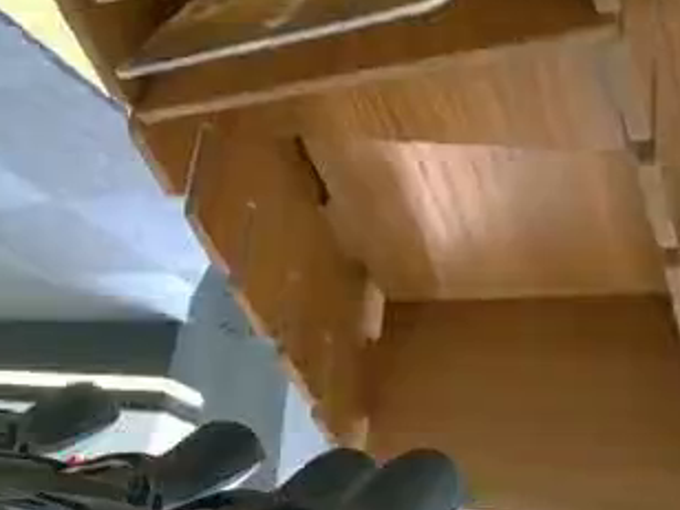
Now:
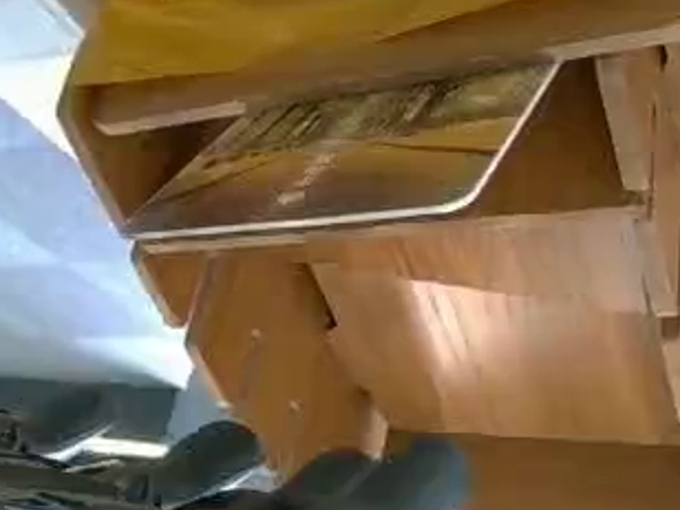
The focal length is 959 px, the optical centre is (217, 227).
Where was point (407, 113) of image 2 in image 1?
out of view
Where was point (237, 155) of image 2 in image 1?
out of view
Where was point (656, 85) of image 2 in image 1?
out of view
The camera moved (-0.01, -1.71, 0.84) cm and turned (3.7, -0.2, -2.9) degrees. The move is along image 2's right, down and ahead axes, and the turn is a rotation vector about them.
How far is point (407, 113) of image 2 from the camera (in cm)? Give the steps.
Same point in image 1: out of view, so can't triangulate
Depth ≈ 15.1 cm
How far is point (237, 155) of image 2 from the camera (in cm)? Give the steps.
Same point in image 1: out of view, so can't triangulate
Depth ≈ 16.6 cm
